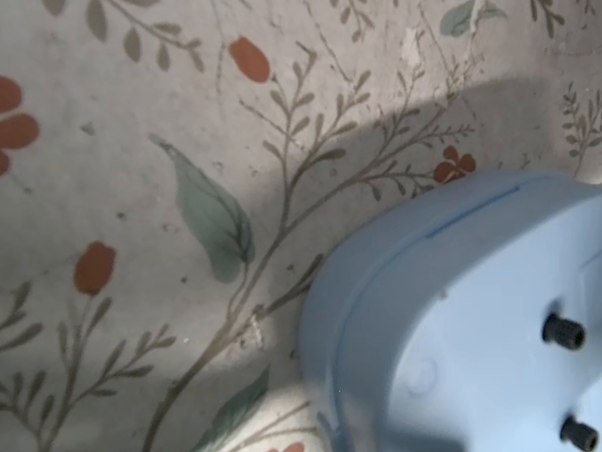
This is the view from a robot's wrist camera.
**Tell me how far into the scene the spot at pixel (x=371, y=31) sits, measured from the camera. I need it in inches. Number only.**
4.2

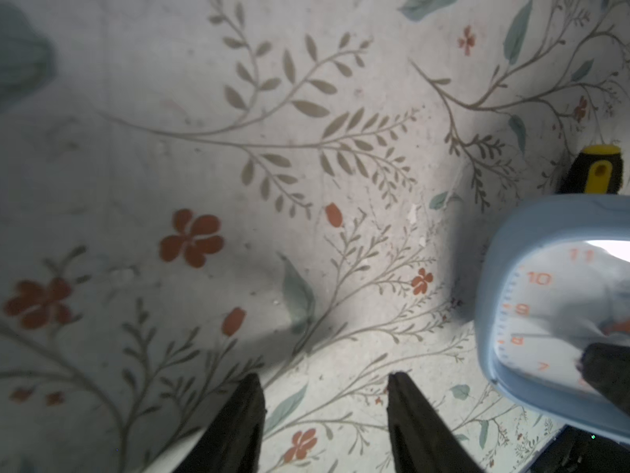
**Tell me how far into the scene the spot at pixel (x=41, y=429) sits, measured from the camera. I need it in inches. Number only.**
2.7

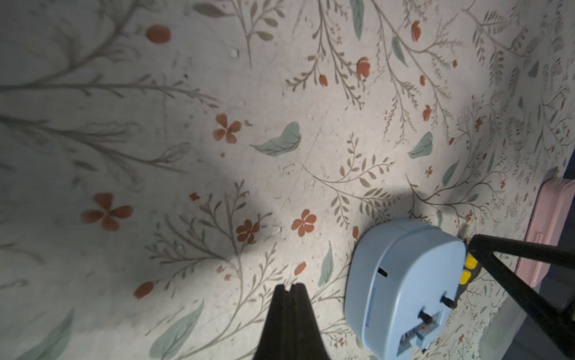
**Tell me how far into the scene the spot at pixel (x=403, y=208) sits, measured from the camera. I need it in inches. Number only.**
6.7

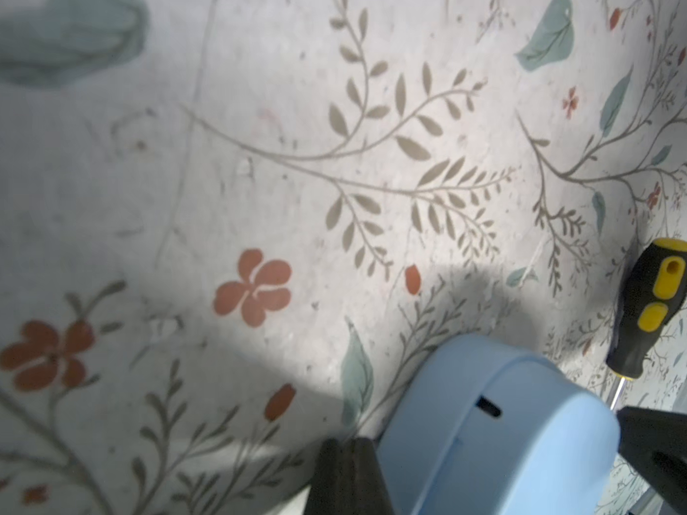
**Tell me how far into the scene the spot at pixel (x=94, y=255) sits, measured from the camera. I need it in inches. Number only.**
2.1

